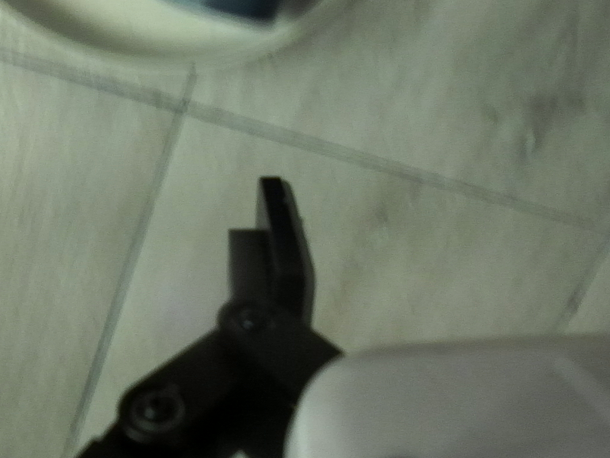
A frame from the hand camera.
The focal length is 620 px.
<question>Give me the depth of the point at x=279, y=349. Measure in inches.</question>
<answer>4.0</answer>
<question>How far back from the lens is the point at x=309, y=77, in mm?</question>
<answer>353</answer>
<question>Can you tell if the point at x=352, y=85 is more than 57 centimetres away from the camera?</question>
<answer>no</answer>
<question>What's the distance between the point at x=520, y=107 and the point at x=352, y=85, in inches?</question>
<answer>4.3</answer>
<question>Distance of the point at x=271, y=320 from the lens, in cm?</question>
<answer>10.8</answer>
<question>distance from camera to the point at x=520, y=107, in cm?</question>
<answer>39.6</answer>
